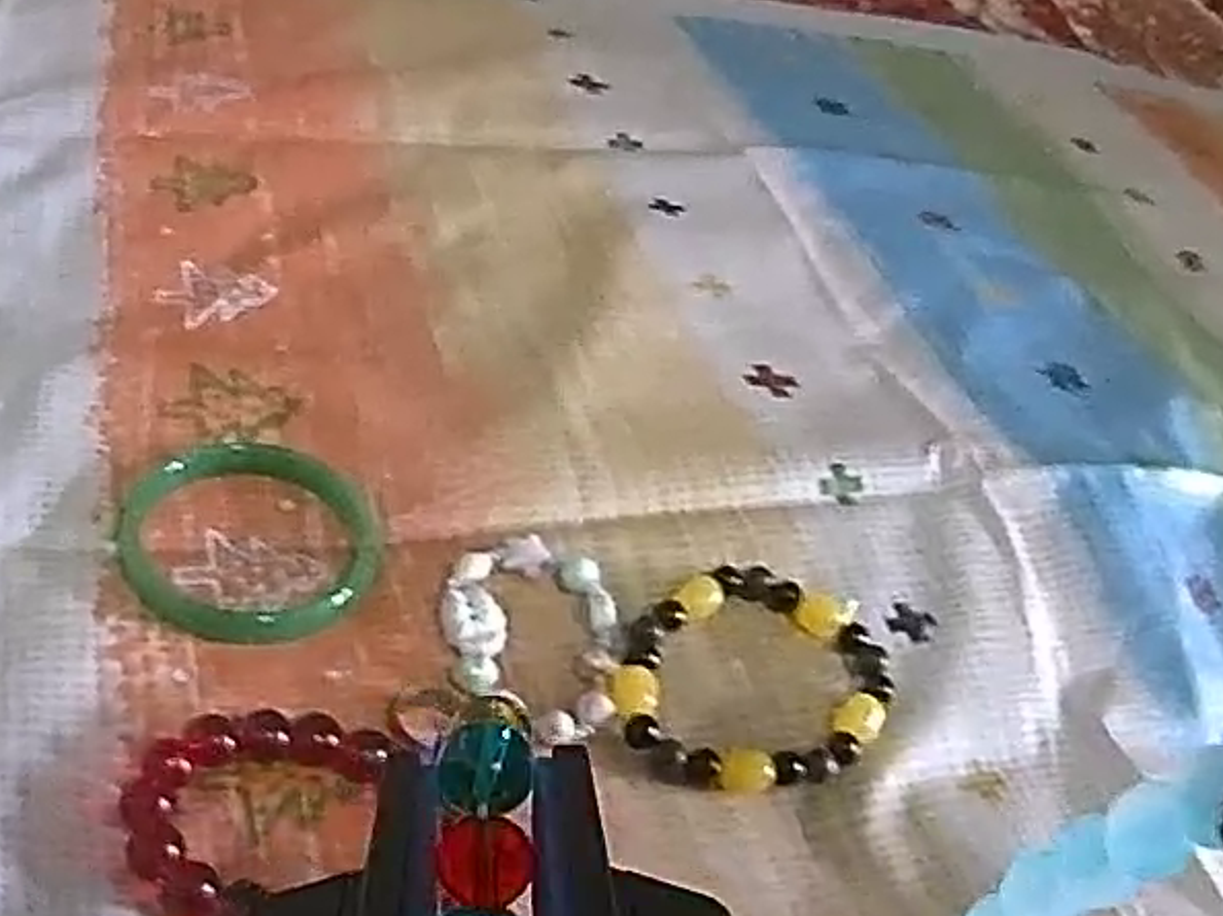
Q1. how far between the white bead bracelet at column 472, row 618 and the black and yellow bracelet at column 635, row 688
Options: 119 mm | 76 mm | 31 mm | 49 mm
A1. 49 mm

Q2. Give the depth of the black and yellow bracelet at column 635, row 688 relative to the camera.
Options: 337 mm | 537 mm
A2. 337 mm

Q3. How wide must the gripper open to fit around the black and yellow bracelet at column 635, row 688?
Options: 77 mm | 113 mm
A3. 77 mm

